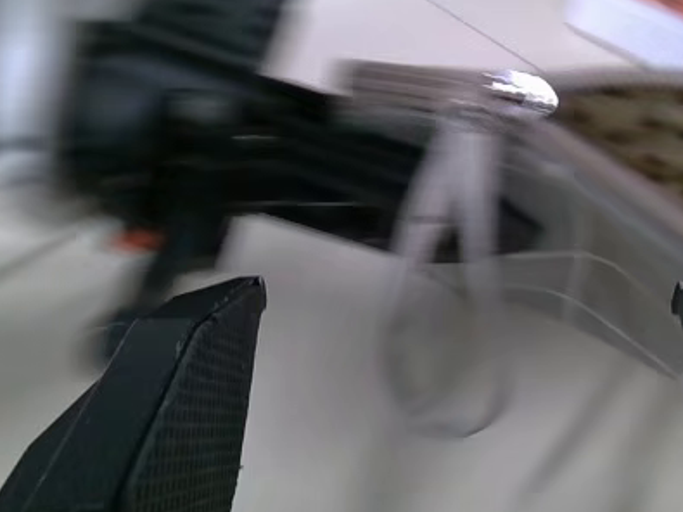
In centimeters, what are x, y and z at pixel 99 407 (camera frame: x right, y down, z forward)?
(-2.3, 1.4, 6.7)

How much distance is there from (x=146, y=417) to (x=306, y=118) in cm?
10.0

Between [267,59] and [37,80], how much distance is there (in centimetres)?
4.7

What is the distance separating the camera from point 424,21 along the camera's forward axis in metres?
0.379

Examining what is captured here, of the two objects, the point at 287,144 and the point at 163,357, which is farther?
the point at 287,144

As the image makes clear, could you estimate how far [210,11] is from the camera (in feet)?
0.508

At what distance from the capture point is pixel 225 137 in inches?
5.89

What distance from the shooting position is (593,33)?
0.368 m

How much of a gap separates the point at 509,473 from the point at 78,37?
6.10 inches

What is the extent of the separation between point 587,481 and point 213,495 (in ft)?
0.482

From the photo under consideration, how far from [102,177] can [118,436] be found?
95 millimetres

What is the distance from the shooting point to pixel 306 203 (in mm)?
161

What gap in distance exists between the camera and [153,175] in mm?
151

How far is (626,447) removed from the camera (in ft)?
0.648

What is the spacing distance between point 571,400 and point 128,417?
0.556ft

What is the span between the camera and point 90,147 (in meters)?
0.143

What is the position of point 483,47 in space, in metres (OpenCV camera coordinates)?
(0.077, -0.113, 0.363)

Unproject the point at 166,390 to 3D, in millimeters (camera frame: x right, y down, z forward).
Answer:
(-17, 13, 68)

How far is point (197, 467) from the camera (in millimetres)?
72
